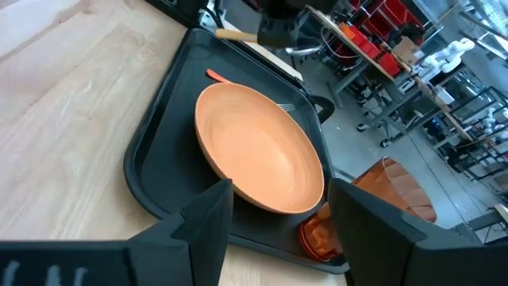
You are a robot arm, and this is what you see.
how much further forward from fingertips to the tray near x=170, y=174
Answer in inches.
6.7 in
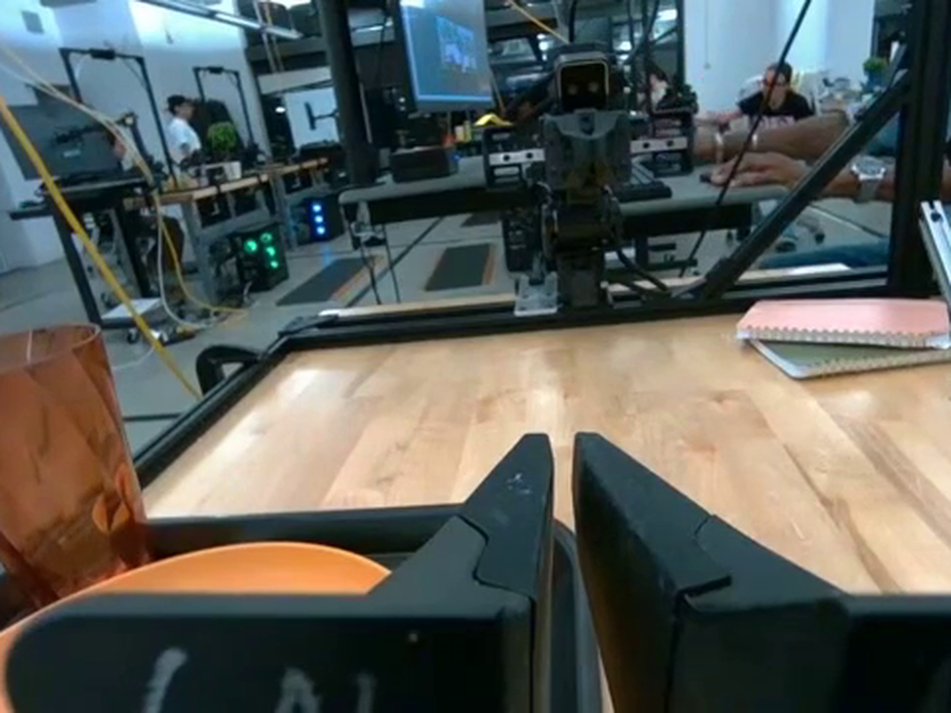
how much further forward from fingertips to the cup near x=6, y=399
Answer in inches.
7.2 in
